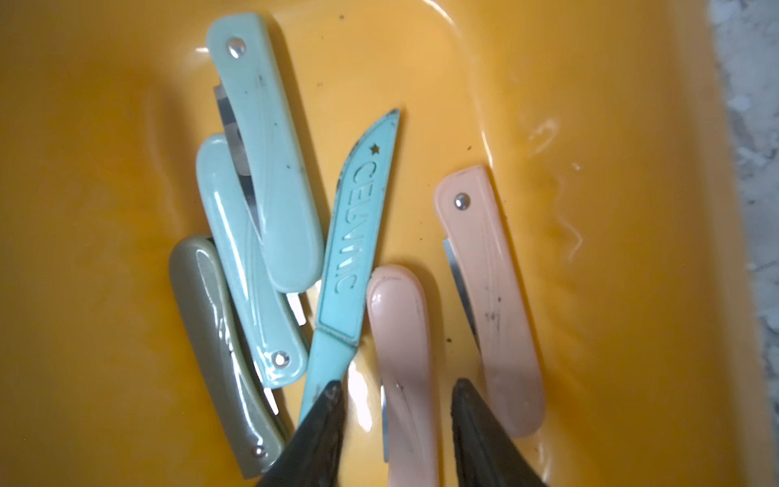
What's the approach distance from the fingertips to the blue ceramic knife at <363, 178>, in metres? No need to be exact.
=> approximately 0.04 metres
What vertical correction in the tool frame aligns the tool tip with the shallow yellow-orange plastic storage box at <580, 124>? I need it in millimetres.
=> up 82 millimetres
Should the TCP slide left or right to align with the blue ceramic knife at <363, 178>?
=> left
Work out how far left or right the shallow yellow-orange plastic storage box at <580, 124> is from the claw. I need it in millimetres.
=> right 49 millimetres
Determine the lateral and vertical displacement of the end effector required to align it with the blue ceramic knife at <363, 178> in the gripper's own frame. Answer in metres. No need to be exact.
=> left 0.01 metres / up 0.06 metres
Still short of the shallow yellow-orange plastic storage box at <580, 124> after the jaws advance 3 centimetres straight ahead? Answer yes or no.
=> no
